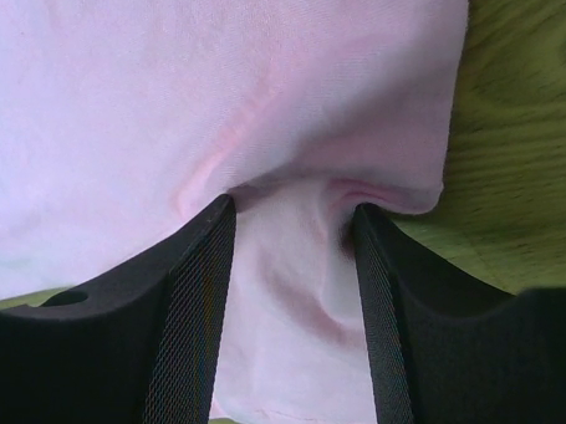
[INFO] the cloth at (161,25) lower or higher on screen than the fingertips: higher
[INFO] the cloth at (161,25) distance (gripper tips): 68 mm
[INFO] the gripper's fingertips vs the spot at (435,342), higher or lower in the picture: higher
